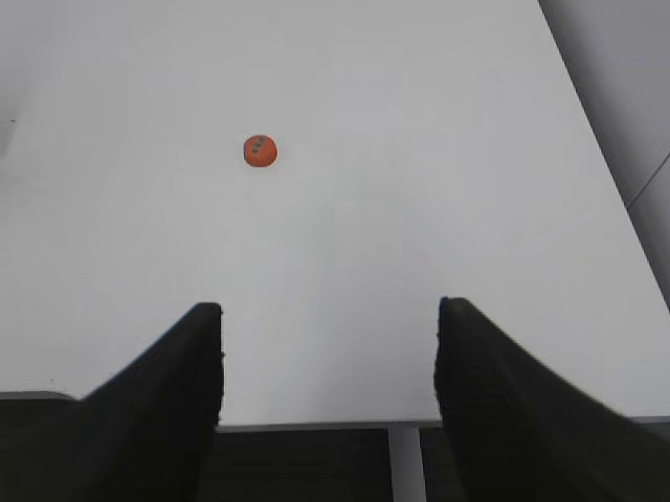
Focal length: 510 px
Question: What's the camera depth reading for the surface at (136,32)?
A: 102.6 cm B: 27.1 cm C: 52.7 cm D: 199.6 cm
Answer: C

Question: Distance from camera to the surface at (162,16): does it exceed 100 cm?
A: No B: Yes
Answer: A

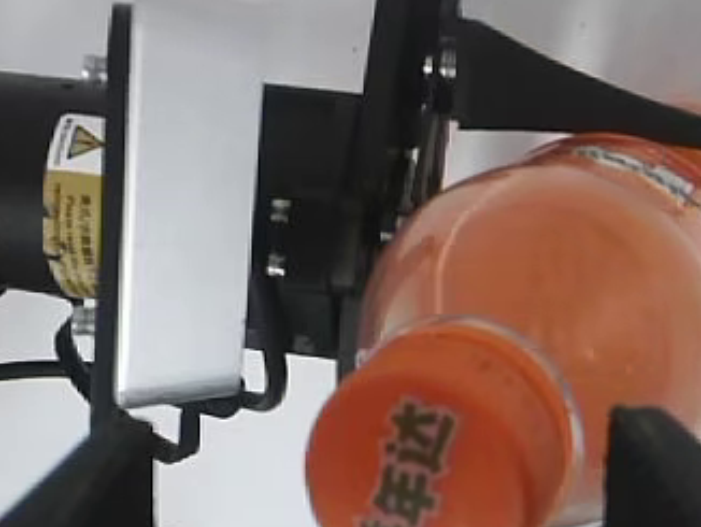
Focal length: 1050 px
Question: What's the camera depth reading for the surface at (611,401)?
A: 3.3 cm B: 7.0 cm C: 15.2 cm D: 1.5 cm
Answer: C

Question: Distance from camera to the surface at (211,235): does it exceed 12 cm?
A: No B: Yes
Answer: B

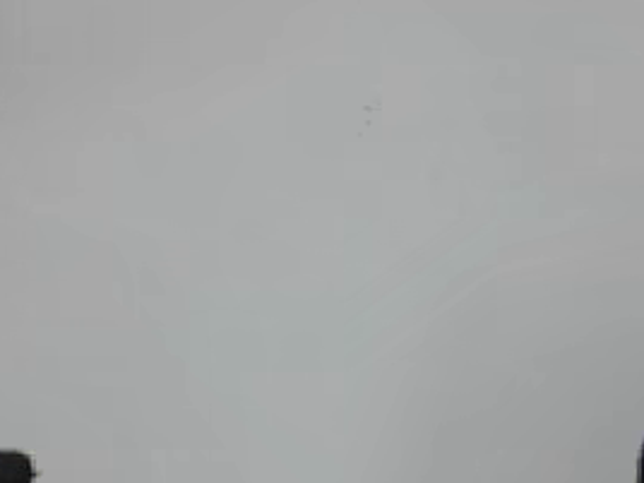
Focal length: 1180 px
Question: What's the camera depth reading for the surface at (392,402)?
A: 39.1 cm B: 59.7 cm C: 91.1 cm
Answer: A

Question: Distance from camera to the surface at (373,272): does it exceed 20 cm?
A: Yes B: No
Answer: A

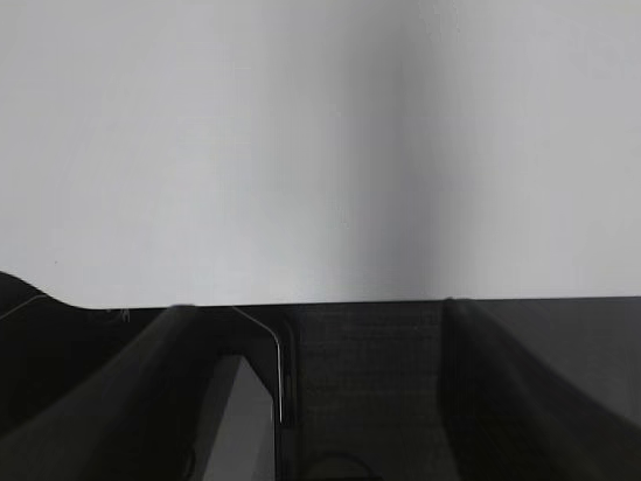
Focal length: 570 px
Question: What's the camera depth reading for the surface at (468,432)?
A: 4.7 cm B: 22.2 cm C: 10.2 cm
Answer: C

Question: Distance from camera to the surface at (27,436): does it exceed 3.3 cm?
A: No B: Yes
Answer: B

